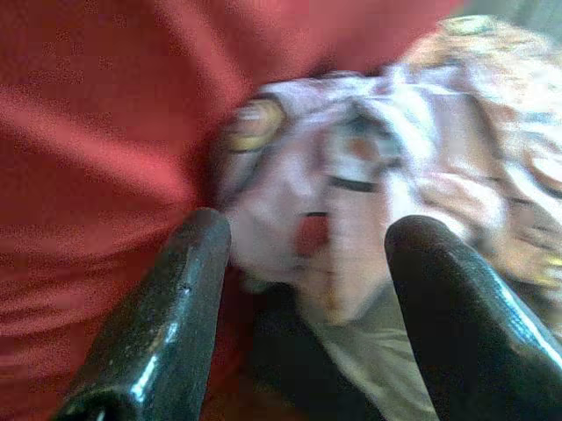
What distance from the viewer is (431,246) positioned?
81mm

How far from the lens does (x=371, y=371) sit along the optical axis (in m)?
0.411

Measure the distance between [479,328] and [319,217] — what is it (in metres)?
0.269

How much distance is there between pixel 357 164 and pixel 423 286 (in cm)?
27.2

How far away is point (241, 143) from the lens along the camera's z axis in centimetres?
32.8

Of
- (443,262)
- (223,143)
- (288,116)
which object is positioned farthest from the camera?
(288,116)

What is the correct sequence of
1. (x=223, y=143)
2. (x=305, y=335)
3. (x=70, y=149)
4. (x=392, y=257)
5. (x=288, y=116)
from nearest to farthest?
(x=392, y=257) < (x=70, y=149) < (x=223, y=143) < (x=288, y=116) < (x=305, y=335)

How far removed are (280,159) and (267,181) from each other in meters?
0.026

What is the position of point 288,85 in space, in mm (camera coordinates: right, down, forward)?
(5, -131, 373)

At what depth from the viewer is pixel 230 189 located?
33.2cm

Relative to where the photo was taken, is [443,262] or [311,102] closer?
[443,262]

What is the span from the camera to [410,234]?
0.301 ft

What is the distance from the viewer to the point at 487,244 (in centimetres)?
36.8

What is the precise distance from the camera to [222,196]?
333 millimetres

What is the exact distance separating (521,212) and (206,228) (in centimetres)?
38.9

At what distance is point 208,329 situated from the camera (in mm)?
74

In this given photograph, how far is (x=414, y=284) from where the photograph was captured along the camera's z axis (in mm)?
86

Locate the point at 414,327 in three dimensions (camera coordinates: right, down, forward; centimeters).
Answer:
(3.2, 2.8, 8.5)

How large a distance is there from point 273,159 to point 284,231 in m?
0.071

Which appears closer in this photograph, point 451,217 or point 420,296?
point 420,296

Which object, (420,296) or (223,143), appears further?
(223,143)

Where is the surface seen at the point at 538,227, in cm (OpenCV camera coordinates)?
(26.3, 1.8, 36.2)

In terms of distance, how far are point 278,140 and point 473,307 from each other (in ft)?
0.992
